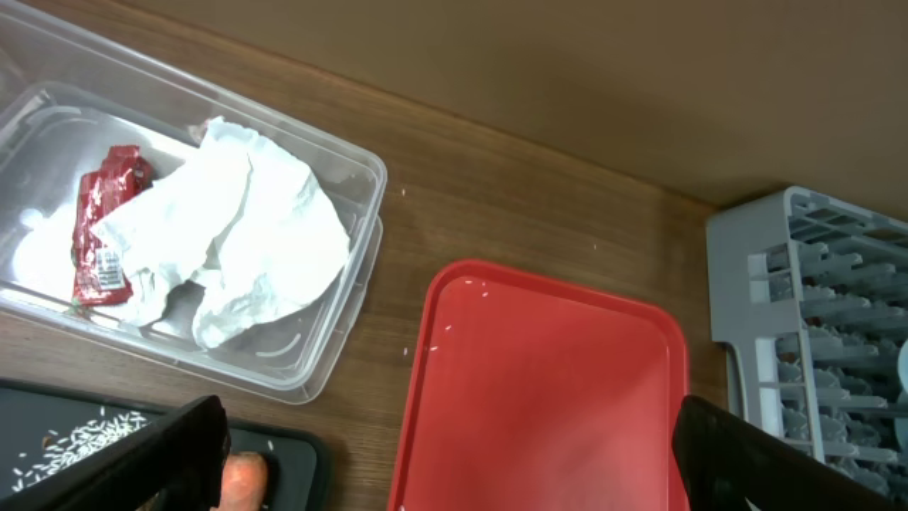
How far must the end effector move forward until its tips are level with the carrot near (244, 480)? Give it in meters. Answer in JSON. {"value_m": 0.152}
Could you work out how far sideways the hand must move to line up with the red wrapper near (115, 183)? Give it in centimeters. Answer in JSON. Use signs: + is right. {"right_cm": -26.9}
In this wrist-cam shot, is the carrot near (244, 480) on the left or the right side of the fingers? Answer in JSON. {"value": "left"}
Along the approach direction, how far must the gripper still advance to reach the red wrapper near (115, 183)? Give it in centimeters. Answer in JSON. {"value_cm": 27.9}
